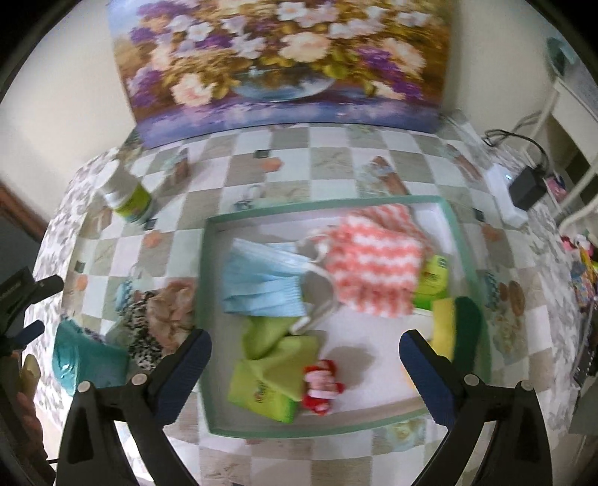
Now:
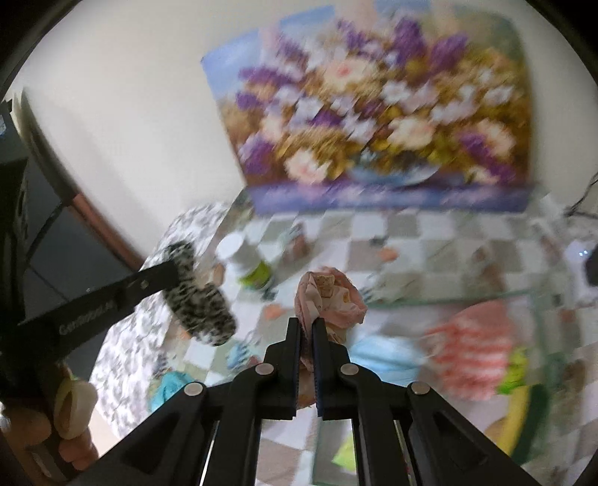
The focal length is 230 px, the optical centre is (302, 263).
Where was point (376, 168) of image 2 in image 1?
[264, 83]
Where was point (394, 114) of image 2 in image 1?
[287, 31]
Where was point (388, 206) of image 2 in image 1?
[277, 123]
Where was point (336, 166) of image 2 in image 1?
[222, 85]
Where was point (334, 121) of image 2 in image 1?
[222, 42]
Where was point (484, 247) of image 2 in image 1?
[385, 156]
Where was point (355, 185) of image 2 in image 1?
[242, 104]
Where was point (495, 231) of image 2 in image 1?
[399, 144]
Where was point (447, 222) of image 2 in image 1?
[342, 133]
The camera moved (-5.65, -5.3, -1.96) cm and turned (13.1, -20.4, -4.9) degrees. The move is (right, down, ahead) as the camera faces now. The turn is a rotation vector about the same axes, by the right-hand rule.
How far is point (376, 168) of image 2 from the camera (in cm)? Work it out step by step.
In image 1: (264, 83)
Lens distortion: too large to triangulate
Depth ≈ 36.7 cm
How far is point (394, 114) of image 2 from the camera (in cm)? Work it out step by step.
In image 1: (287, 31)
Lens distortion: too large to triangulate
Depth ≈ 29.2 cm
